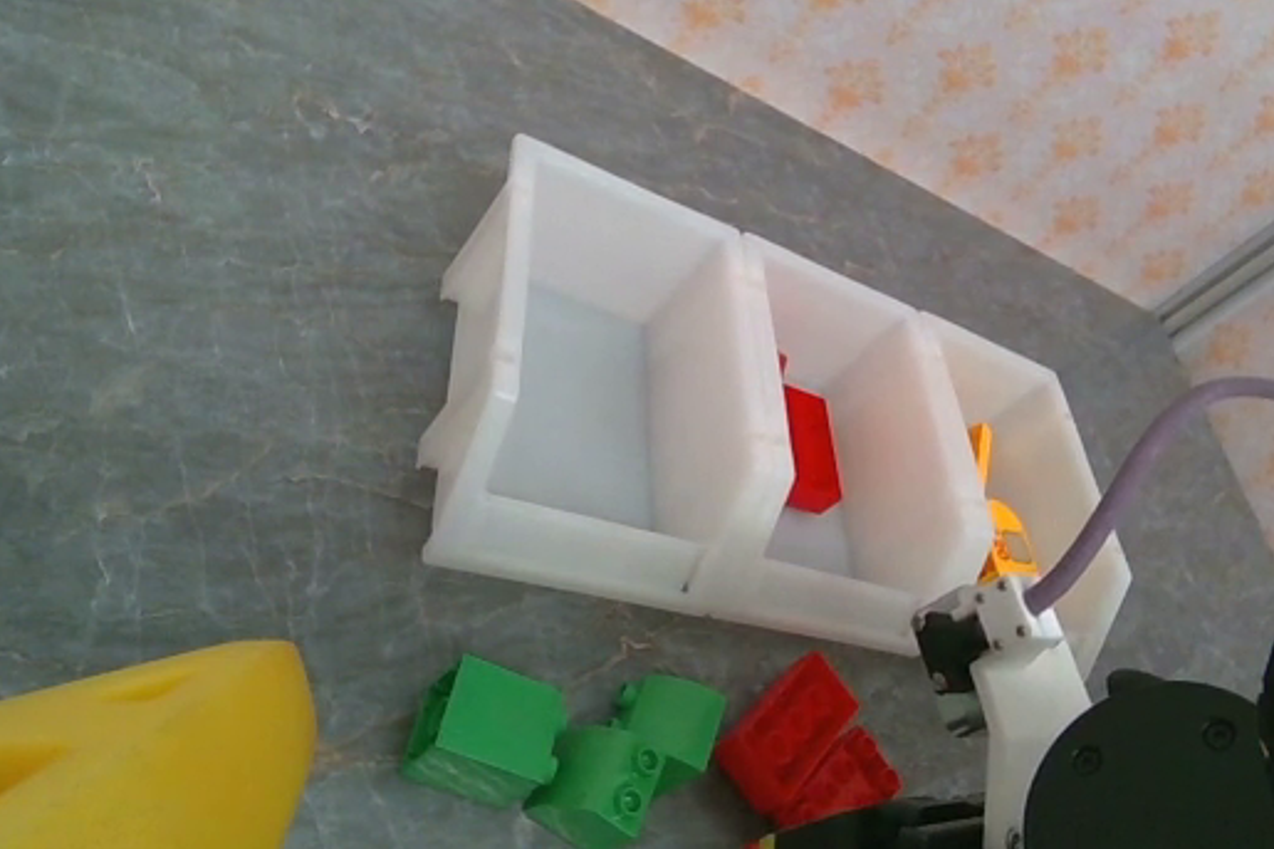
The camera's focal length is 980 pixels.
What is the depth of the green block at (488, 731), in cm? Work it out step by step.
Real size ~ 4.2 cm
Endpoints: (468, 798), (508, 670)
Size in the image = sqrt((508 - 468)**2 + (798 - 670)**2) = 134 px
Distance from the camera = focal length * real size / size in the image = 980 * 4.2 / 134 = 30.7 cm
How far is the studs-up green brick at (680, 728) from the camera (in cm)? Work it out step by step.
Real size ~ 4.1 cm
Endpoints: (647, 676), (707, 769)
Size in the image = sqrt((707 - 647)**2 + (769 - 676)**2) = 111 px
Distance from the camera = focal length * real size / size in the image = 980 * 4.1 / 111 = 36.2 cm
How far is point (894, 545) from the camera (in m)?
0.481
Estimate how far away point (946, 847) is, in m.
0.261
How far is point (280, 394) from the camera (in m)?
0.371
